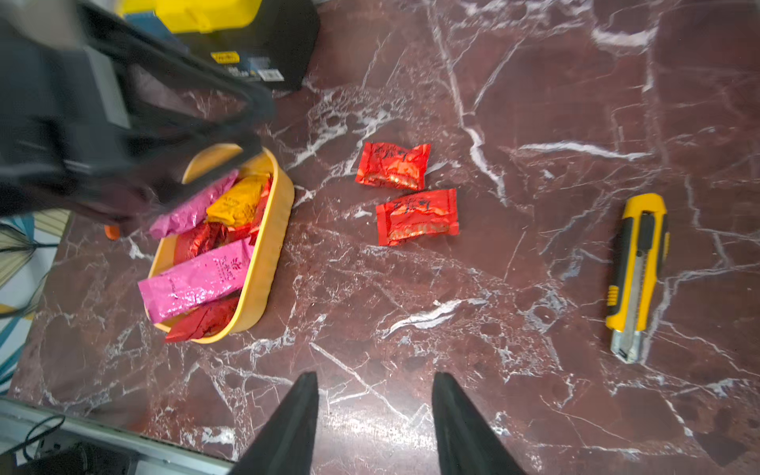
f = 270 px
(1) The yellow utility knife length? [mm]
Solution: Around 155 mm long.
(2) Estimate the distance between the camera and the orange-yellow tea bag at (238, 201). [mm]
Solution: Looks like 367 mm.
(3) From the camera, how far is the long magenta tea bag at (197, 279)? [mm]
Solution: The long magenta tea bag at (197, 279) sits about 333 mm away.
